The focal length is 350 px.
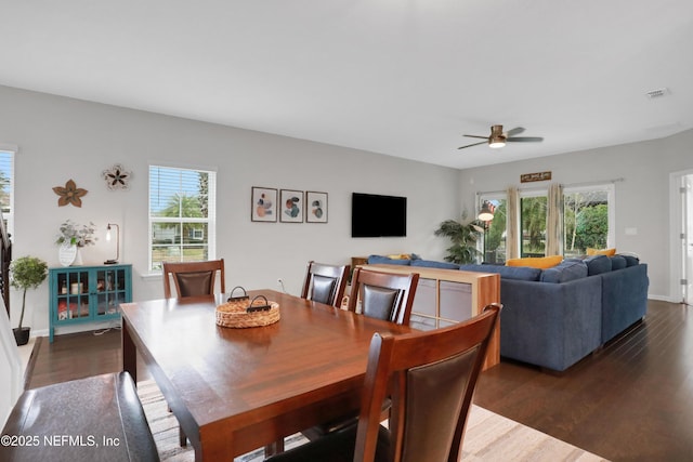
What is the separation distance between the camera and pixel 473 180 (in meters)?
8.24

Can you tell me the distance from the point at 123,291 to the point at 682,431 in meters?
4.89

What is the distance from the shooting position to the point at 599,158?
6332 millimetres

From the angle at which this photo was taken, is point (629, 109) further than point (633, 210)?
No

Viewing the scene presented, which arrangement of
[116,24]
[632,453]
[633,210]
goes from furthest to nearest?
[633,210]
[116,24]
[632,453]

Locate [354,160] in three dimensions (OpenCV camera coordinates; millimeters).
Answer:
(148, -1279, 6438)

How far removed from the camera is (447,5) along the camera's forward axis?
2381 mm

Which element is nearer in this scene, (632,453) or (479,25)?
(632,453)

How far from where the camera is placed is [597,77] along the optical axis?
135 inches

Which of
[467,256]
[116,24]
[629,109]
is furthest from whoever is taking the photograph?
[467,256]

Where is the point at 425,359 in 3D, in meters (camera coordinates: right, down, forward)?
(0.16, 0.27, 0.74)

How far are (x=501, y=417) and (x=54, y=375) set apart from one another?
131 inches

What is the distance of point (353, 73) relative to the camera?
3.38m

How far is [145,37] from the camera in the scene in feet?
9.00

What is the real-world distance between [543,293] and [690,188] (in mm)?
4597

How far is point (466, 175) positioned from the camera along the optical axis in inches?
330

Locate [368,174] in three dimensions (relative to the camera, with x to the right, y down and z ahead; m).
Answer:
(0.42, -1.06, 6.65)

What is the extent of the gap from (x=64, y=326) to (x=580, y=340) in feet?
16.7

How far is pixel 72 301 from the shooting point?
12.3ft

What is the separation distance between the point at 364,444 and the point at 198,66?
344cm

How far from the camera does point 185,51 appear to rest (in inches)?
116

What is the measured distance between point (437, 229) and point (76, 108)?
660 centimetres

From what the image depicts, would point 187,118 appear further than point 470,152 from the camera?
No
